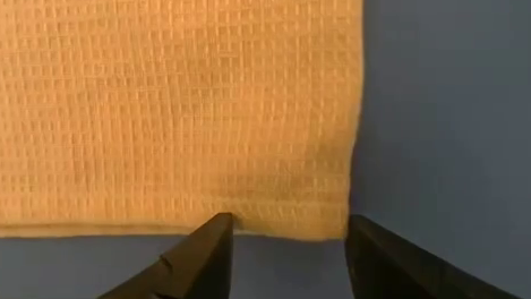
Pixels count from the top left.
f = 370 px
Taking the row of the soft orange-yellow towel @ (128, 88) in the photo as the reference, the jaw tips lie below it.
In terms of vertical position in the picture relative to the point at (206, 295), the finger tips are further up.
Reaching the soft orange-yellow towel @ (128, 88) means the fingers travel 2.1 inches to the left, 1.4 inches up and 1.0 inches forward.
